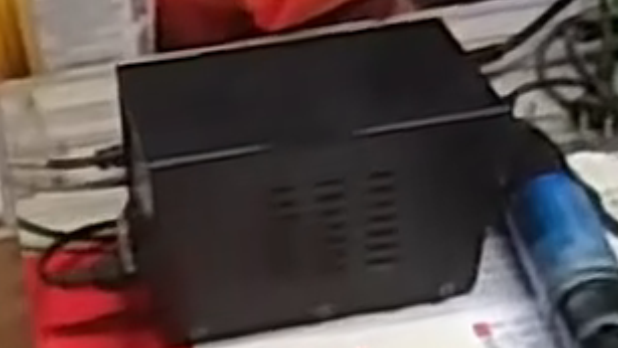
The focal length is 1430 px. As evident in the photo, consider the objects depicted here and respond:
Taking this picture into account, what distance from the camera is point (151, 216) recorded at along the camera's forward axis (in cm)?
68.2

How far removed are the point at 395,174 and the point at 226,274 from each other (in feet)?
0.30

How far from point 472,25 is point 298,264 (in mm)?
302

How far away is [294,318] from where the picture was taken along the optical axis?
2.181ft

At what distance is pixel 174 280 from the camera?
67.3cm

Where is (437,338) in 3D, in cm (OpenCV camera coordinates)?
(5.9, 7.6, 66.2)

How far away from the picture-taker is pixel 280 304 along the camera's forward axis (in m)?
0.66

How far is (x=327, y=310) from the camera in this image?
2.192 ft

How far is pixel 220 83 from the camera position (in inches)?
26.35

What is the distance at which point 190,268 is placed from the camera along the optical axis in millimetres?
671

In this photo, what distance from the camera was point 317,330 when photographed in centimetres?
66.8

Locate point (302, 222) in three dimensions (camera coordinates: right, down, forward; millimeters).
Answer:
(-3, 22, 652)

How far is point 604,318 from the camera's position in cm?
62.0

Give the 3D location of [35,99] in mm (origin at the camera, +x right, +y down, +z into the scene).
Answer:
(-163, -44, 843)

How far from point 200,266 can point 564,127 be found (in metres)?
0.24
